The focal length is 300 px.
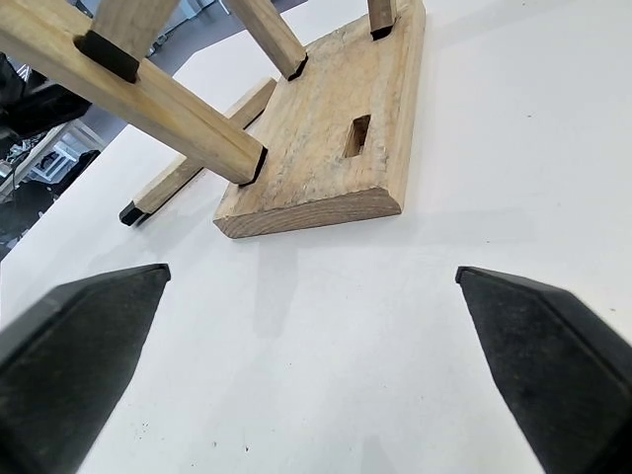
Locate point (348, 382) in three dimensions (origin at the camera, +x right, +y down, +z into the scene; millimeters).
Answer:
(15, 56, 131)

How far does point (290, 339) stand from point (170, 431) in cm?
8.5

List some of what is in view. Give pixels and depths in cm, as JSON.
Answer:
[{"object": "board", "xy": [326, 147], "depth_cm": 19.5}]

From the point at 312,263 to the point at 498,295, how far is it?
0.113 metres

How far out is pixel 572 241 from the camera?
11.6 centimetres

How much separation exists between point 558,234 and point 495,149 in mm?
59

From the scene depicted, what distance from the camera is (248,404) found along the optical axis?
0.150m

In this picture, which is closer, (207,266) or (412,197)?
(412,197)

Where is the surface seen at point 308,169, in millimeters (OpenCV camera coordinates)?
(-4, -55, 192)

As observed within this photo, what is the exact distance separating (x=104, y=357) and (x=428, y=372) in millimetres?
107

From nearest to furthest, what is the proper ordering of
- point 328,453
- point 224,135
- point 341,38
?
point 328,453, point 224,135, point 341,38

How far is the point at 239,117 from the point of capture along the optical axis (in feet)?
1.077

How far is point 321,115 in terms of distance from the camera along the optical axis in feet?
0.719

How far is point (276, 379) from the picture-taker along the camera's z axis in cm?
15.0

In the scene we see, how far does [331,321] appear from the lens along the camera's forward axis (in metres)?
0.152

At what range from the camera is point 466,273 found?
9.1 cm

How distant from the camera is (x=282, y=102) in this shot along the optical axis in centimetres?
26.6

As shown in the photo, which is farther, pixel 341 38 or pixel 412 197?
pixel 341 38
